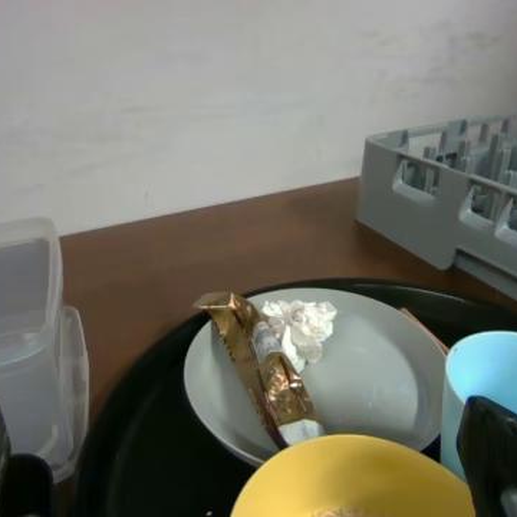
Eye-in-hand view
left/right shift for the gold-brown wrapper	Right 2.4 cm
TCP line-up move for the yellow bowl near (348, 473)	Right 5.6 cm, down 12.4 cm
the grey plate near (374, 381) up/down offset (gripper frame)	Down 15.8 cm
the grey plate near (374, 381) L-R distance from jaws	Right 10.1 cm
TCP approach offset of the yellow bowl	8.9 cm
